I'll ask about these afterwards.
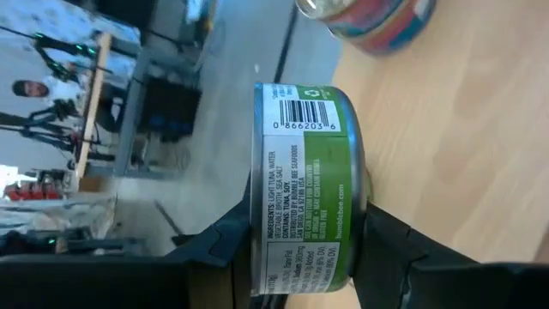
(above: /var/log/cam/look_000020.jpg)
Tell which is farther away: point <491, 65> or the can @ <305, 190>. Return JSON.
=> {"result": "point <491, 65>"}
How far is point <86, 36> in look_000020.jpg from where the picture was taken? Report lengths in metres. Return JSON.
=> {"result_m": 2.65}
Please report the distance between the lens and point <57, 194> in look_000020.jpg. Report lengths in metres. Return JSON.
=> {"result_m": 3.75}
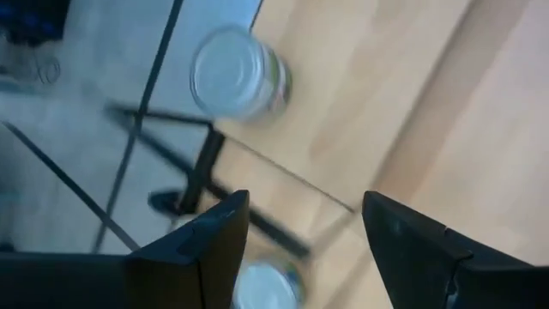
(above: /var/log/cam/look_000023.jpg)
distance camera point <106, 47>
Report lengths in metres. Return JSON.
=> {"result_m": 1.70}
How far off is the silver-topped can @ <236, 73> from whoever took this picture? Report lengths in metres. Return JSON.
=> {"result_m": 0.24}
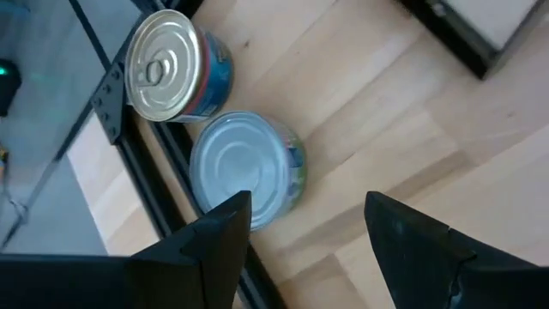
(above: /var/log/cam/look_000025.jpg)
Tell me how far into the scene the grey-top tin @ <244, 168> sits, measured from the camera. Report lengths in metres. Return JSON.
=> {"result_m": 0.19}
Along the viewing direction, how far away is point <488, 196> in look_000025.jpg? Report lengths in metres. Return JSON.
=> {"result_m": 0.15}
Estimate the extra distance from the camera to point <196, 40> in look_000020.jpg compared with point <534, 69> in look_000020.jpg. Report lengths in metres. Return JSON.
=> {"result_m": 2.48}
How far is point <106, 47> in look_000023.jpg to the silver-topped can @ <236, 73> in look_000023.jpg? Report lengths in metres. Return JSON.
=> {"result_m": 1.88}
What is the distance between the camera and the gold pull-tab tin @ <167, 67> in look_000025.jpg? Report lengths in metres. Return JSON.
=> {"result_m": 0.21}
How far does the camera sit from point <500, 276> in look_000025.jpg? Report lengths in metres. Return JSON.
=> {"result_m": 0.05}
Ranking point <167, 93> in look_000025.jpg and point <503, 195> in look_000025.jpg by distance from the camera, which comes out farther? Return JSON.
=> {"result": "point <167, 93> in look_000025.jpg"}
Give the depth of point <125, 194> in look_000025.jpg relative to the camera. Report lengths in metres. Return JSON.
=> {"result_m": 0.30}
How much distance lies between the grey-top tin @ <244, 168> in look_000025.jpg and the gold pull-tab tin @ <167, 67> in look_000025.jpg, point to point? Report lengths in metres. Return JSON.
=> {"result_m": 0.10}
